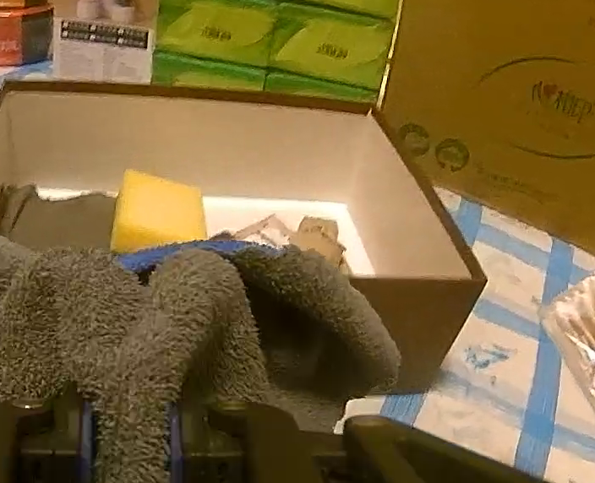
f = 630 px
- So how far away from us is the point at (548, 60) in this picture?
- 0.599 m
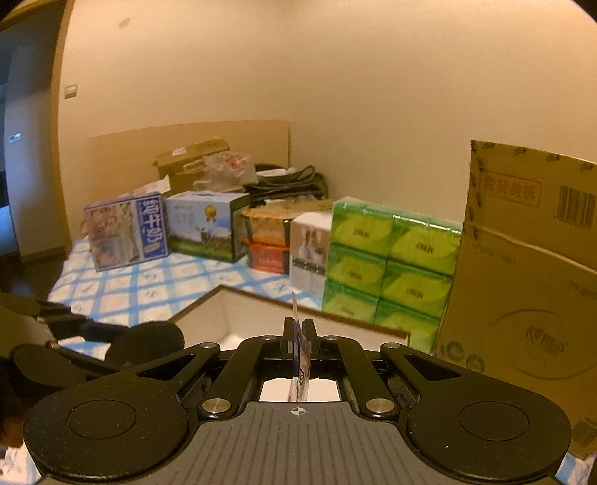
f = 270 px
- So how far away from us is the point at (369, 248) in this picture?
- 0.525 m
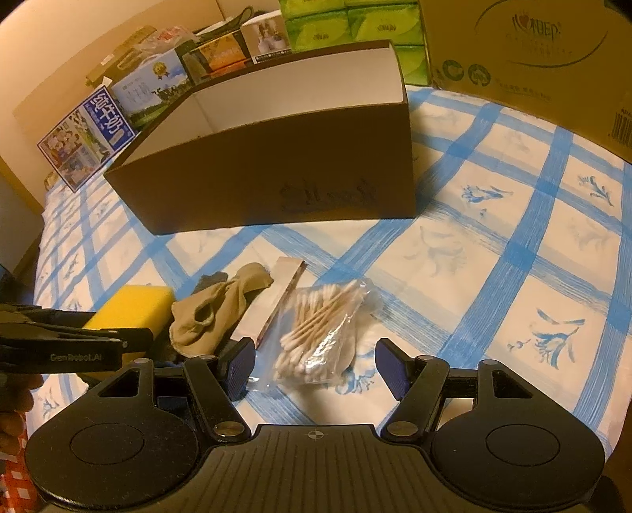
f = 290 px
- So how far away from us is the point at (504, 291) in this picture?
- 0.198 m
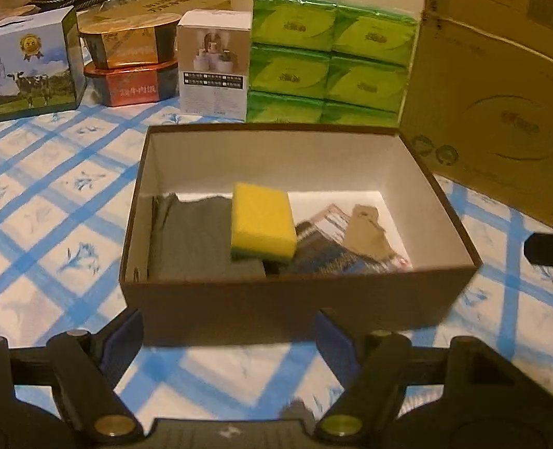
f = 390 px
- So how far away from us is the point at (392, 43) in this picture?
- 0.547 m
